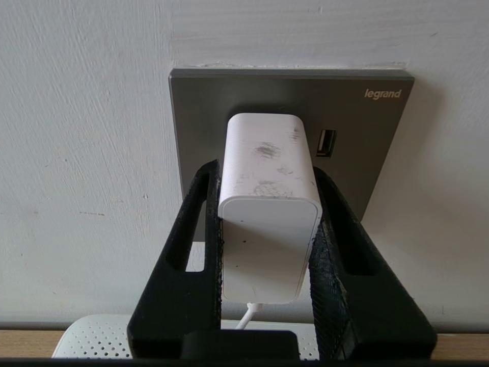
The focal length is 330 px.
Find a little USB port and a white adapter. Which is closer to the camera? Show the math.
Little USB port: pixel (327, 134), depth ≈ 12.7 cm
White adapter: pixel (269, 204), depth ≈ 9.4 cm
Compare the depths: 9.4 < 12.7
Closer to the camera: white adapter
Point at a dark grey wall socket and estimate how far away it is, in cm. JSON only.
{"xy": [348, 102], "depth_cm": 11.9}
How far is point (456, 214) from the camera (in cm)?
16.8
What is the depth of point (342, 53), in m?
0.116
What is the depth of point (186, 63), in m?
0.119
